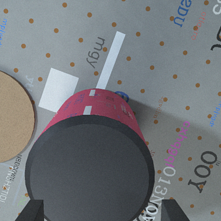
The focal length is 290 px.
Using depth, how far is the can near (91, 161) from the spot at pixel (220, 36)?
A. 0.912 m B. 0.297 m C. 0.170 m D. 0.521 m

C

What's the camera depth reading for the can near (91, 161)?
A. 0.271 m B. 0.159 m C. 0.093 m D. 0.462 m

B

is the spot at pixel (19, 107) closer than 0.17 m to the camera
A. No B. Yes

A

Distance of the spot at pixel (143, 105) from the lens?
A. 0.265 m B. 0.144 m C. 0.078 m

A

